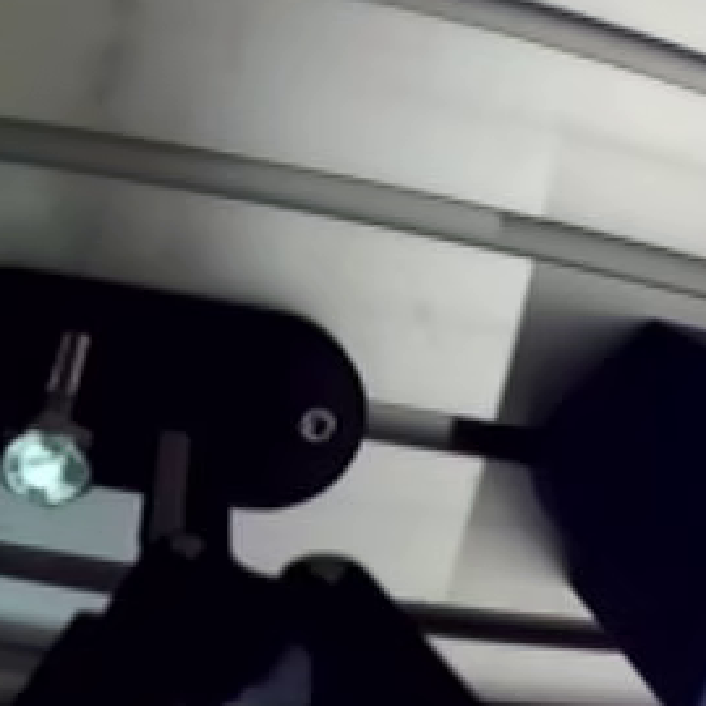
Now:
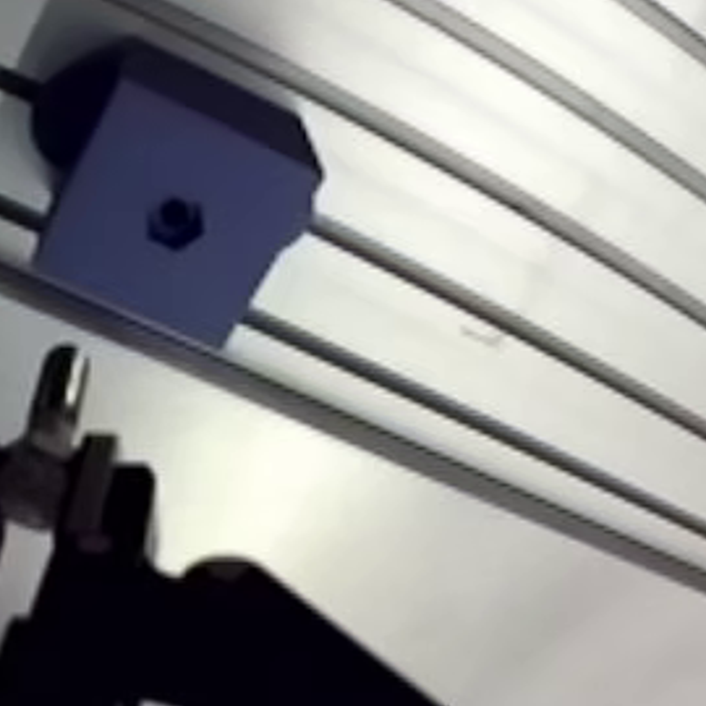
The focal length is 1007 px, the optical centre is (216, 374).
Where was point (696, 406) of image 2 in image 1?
out of view
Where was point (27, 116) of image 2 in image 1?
[528, 484]
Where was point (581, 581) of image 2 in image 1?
out of view
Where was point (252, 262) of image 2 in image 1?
out of view
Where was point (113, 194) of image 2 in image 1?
out of view
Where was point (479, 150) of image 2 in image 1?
out of view
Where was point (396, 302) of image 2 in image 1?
out of view
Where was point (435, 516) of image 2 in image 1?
out of view
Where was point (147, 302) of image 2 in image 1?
out of view
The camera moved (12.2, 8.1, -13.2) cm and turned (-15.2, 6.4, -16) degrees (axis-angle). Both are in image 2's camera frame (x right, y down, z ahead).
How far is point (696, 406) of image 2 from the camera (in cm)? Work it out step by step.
Match in image 1: out of view, so can't triangulate
Depth ≈ 46.2 cm
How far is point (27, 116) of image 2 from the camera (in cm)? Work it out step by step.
Match in image 1: (528, 484)
Lens distortion: too large to triangulate
Depth ≈ 38.1 cm
